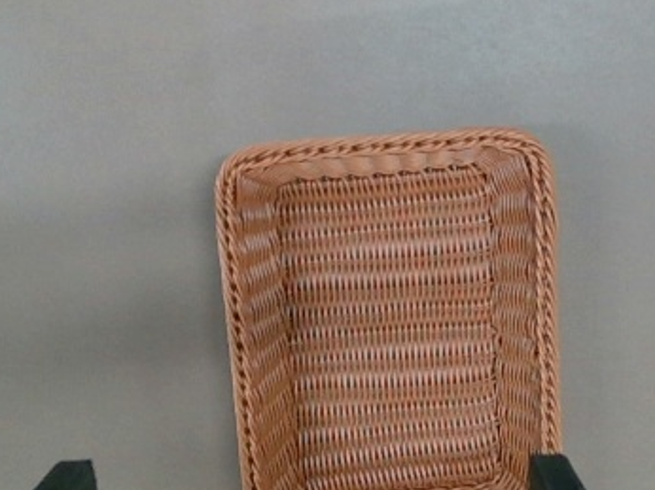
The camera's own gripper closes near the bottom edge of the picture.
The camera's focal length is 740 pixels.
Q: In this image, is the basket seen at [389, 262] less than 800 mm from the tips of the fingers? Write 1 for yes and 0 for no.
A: 1
